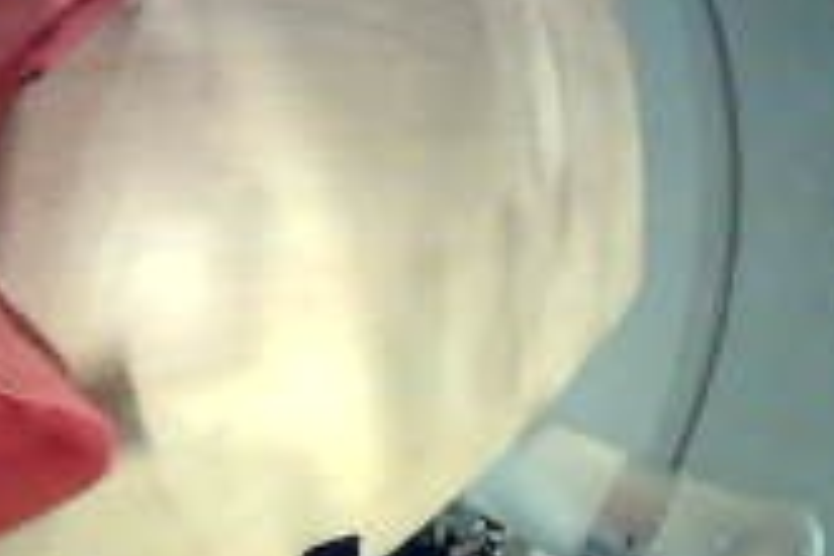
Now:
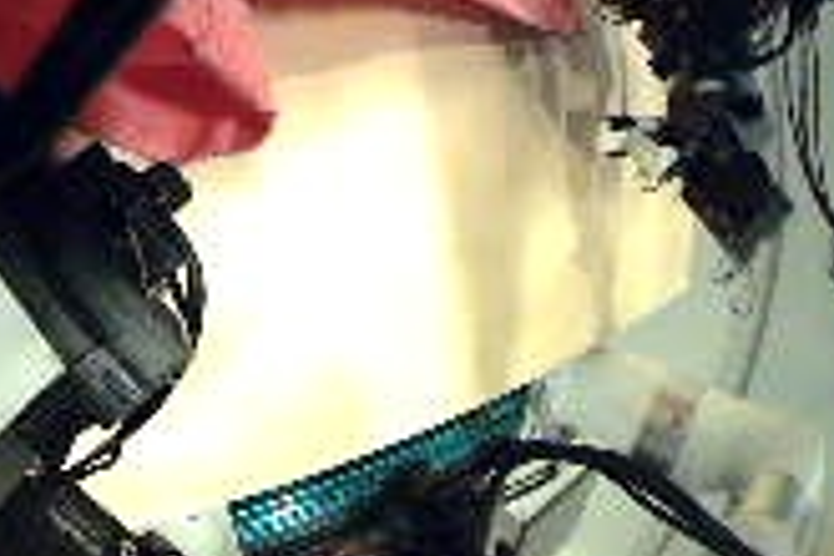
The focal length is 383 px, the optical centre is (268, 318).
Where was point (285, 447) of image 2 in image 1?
out of view
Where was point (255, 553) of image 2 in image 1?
out of view
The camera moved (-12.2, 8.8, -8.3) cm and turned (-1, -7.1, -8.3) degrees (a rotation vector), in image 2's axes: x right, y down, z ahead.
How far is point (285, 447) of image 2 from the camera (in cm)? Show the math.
Match in image 1: out of view, so can't triangulate
Depth by eye ≈ 20.2 cm
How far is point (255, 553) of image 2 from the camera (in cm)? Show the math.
Match in image 1: out of view, so can't triangulate
Depth by eye ≈ 28.6 cm
